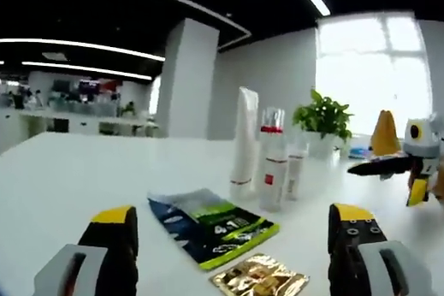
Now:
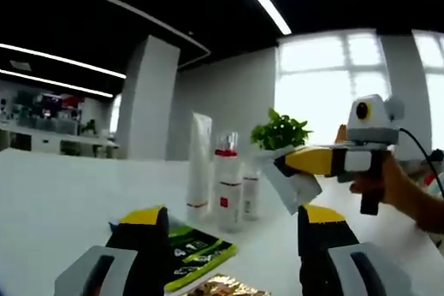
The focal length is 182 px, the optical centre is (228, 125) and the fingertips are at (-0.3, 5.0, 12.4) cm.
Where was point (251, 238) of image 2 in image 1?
[293, 217]
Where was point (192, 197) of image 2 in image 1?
[237, 174]
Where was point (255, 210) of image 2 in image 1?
[298, 190]
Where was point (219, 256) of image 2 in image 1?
[260, 234]
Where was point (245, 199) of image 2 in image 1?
[290, 178]
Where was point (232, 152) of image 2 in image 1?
[278, 129]
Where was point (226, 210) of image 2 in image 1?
[270, 187]
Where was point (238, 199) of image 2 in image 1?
[283, 177]
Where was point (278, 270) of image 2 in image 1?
[318, 253]
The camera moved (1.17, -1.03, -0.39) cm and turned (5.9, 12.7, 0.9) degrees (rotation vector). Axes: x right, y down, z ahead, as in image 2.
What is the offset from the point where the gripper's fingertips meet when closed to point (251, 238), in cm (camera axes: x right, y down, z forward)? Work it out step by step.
Same point in image 1: (293, 217)
Lens distortion: too large to triangulate
Depth ≈ 23.7 cm
Right of the camera ≈ 3.4 cm
Down from the camera ≈ 17.2 cm
Offset = (right, down, depth) − fingertips = (3.4, 17.2, 23.7) − (-0.3, 5.0, 12.4) = (3.7, 12.2, 11.3) cm
Between the fingers? no
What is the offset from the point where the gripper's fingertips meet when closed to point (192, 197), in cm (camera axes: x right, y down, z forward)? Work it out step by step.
Same point in image 1: (237, 174)
Lens distortion: small
With the camera's turn undone = (237, 174) rotated by (-5.9, -12.7, -0.9) degrees = (197, 196)
Parallax in x = 197 − 192 = 5 px, too small to triangulate
Depth ≈ 28.1 cm
Right of the camera ≈ -6.0 cm
Down from the camera ≈ 11.9 cm
Offset = (right, down, depth) − fingertips = (-6.0, 11.9, 28.1) − (-0.3, 5.0, 12.4) = (-5.7, 6.9, 15.7) cm
Between the fingers? no
